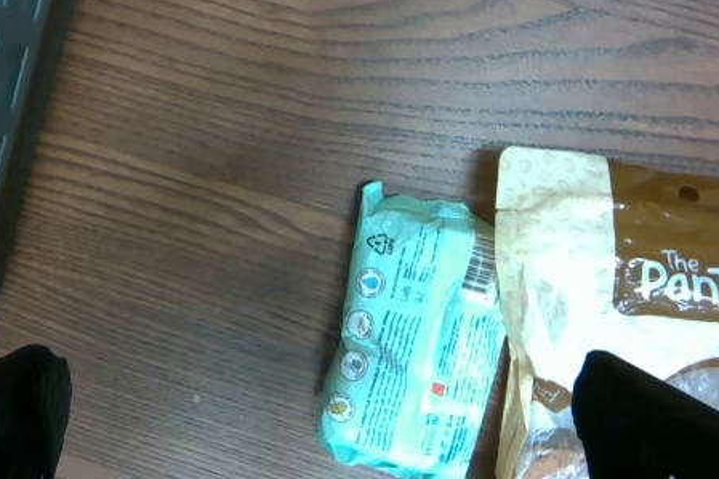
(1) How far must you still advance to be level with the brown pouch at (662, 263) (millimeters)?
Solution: 95 mm
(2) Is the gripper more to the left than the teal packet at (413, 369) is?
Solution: Yes
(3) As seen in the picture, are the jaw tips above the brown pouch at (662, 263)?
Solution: No
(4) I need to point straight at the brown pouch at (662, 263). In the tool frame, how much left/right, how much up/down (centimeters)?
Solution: 13.4 cm to the right / 3.9 cm down
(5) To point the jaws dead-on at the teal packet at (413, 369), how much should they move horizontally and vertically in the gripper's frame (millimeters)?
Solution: 44 mm to the right / 97 mm down
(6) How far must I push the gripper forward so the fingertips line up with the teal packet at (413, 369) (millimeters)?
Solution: 99 mm
